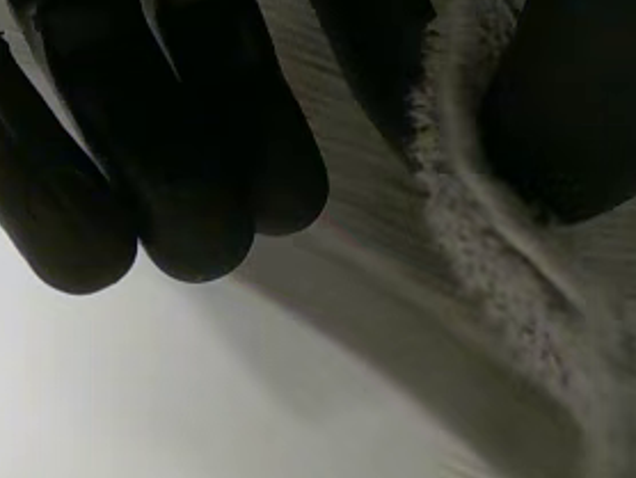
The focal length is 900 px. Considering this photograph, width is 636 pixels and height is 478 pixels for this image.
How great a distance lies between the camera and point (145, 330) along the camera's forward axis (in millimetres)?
203

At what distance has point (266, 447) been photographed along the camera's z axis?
0.185 m

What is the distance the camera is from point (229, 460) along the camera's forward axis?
0.189 m

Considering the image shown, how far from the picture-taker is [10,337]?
0.740 ft
